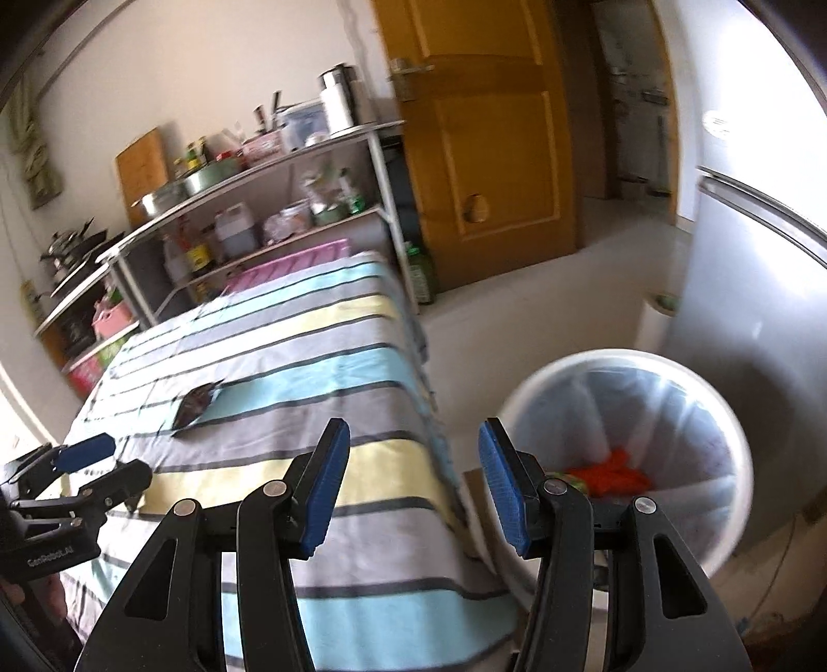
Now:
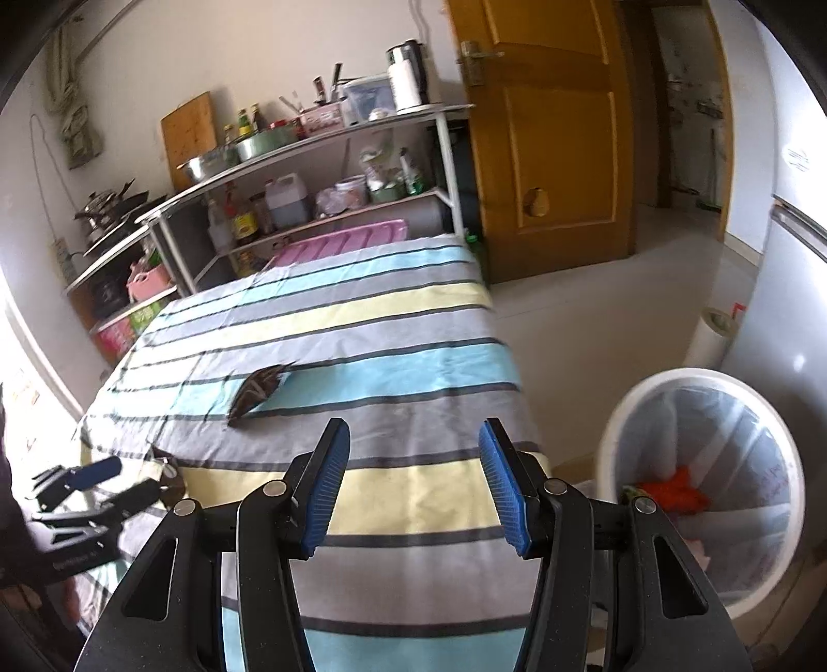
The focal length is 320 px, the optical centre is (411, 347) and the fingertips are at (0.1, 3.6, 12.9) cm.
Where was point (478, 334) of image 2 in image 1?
[371, 341]
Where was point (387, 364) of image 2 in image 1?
[293, 374]
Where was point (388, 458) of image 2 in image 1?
[286, 451]
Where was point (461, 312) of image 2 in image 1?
[361, 323]
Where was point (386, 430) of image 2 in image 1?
[286, 429]
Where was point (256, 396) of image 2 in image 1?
[193, 411]
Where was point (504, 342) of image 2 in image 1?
[396, 346]
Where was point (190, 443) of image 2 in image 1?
[146, 455]
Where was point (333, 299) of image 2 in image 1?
[260, 323]
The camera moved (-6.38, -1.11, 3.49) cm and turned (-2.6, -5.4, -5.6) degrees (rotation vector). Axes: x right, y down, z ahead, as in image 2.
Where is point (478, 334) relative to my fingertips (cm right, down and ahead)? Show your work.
In image 1: (371, 341)
Lens distortion: small
Without the rotation = (371, 341) rotated by (2.6, 5.4, 5.6) degrees = (403, 324)
Shift in x = 403 - 478 = -75 px
Pixels from centre = 403 - 411 = -8 px
Depth = (focal length × move right - pixels from centre × move ahead) / shift = (320 × (-6.38) - (-8) × 3.49) / (-75) = (-2041.6 - (-27.92)) / (-75) = -2013.68 / (-75) = 26.8 cm
Right of the camera = (x - centre x) × depth / focal length = (478 - 411) × 26.8 / 320 = 5.6 cm
Down from the camera = (y - centre y) × depth / focal length = (334 - 347) × 26.8 / 320 = -1.1 cm
Offset = (right, down, depth) - fingertips = (5.6, -1.1, 26.8) - (0.1, 3.6, 12.9) = (5.5, -4.7, 13.9) cm
Would the fingertips close on that exact spot? no
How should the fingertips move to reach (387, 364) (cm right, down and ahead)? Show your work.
In image 1: (293, 374)
Lens distortion: too large to triangulate
Estimated depth ≈ 25.8 cm
Right of the camera = (x - centre x) × depth / focal length = (387 - 411) × 25.8 / 320 = -1.9 cm
Down from the camera = (y - centre y) × depth / focal length = (364 - 347) × 25.8 / 320 = 1.4 cm
Offset = (right, down, depth) - fingertips = (-1.9, 1.4, 25.8) - (0.1, 3.6, 12.9) = (-2.0, -2.2, 12.9) cm
Would the fingertips close on that exact spot? no
